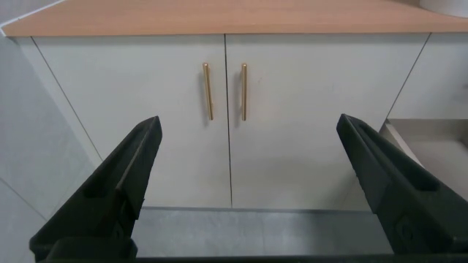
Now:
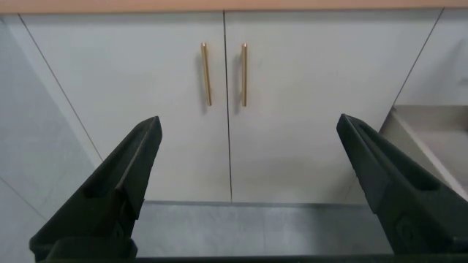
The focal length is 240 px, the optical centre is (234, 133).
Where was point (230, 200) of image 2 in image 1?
[230, 205]
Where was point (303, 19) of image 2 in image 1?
[299, 40]
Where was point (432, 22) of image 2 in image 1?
[420, 44]
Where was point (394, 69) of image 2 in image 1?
[387, 86]
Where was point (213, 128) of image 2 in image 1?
[214, 139]
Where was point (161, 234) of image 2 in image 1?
[164, 238]
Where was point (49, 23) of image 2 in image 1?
[59, 43]
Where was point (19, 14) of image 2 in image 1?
[31, 37]
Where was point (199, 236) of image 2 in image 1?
[201, 240]
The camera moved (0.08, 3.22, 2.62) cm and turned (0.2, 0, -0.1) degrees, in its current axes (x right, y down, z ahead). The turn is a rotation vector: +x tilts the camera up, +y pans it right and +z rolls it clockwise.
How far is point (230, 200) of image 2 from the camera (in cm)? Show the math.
Match in image 1: (230, 205)
Lens distortion: small
Corrected for the turn = (230, 205) rotated by (-0.2, 0, 0.1) degrees = (230, 206)
Parallax in y = 206 − 200 = 6 px, too small to triangulate
Depth by eye ≈ 85.6 cm
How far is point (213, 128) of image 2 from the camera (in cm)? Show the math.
Match in image 1: (214, 139)
Lens distortion: small
Corrected for the turn = (214, 139) rotated by (-0.2, 0, 0.1) degrees = (214, 140)
Parallax in y = 140 − 128 = 12 px
Pixels from centre = 140 − 133 = 7 px
Depth = (focal length × move down − pixels from centre × move ahead) ÷ parallax = (240 × 3.22 − 7 × 2.62) ÷ 12 = (772.8 − 18.34) ÷ 12 = 754.46 ÷ 12 = 62.9 cm
